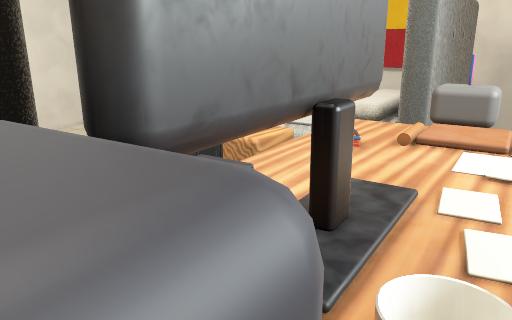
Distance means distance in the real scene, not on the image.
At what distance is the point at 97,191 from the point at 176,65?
188 millimetres

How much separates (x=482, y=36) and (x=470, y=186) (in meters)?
4.103

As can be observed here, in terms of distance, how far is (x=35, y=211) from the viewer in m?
0.131

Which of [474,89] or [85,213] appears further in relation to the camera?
[474,89]

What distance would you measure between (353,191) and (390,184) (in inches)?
4.77

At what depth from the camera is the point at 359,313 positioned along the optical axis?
0.408 metres

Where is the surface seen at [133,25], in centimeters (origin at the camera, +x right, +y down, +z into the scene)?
(-8.6, -9.5, 28.4)

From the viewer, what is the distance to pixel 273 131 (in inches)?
94.35

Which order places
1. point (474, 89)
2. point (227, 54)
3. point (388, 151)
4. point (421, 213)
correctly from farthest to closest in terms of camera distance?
point (474, 89) > point (388, 151) > point (421, 213) > point (227, 54)

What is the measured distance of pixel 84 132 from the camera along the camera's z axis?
5030 millimetres

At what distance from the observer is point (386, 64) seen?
15.370 ft

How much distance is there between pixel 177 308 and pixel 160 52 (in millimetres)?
229

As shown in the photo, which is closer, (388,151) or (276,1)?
(276,1)

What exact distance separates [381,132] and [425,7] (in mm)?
1168

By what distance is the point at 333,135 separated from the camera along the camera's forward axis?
51.6 cm

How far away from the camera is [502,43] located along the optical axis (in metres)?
4.068

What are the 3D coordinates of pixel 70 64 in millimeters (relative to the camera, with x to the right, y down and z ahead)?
(-2428, -1250, 5275)

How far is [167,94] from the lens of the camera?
12.28 inches

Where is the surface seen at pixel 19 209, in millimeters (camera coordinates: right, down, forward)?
(-78, 16, 132)

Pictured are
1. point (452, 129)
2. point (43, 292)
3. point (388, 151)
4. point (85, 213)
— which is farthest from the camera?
point (452, 129)

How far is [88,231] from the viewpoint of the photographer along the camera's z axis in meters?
0.121

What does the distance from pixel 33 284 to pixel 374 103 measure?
2.897m

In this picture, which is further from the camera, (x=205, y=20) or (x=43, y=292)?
(x=205, y=20)
